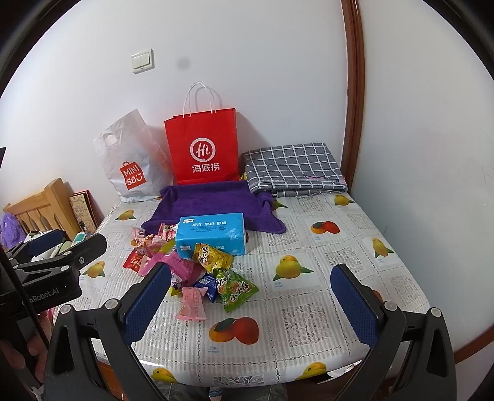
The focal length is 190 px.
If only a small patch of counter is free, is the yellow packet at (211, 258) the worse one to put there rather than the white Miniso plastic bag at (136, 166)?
no

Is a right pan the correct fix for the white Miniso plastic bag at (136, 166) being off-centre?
no

